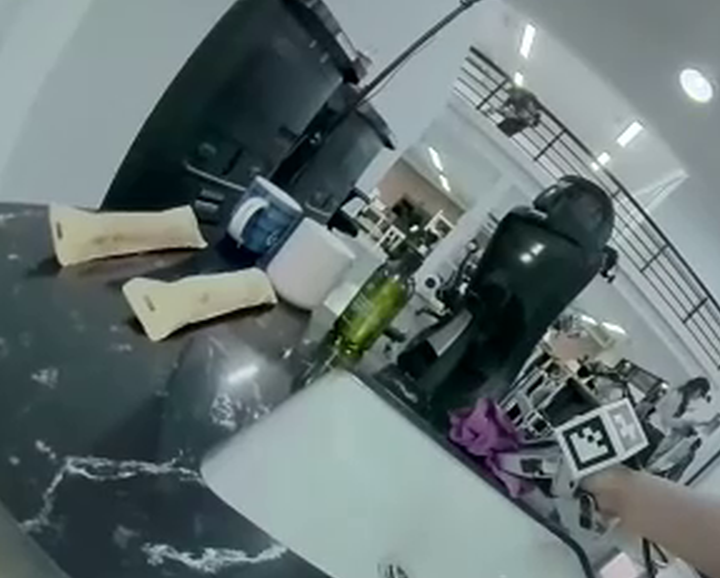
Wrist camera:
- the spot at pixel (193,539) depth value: 0.161 meters.
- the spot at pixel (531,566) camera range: 0.308 meters.
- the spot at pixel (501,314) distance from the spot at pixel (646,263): 5.478 meters.
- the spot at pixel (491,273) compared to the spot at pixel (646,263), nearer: The spot at pixel (491,273).
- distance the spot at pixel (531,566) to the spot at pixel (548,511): 0.166 meters.
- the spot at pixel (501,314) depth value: 1.038 meters.
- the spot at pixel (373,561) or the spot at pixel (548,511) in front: The spot at pixel (373,561).
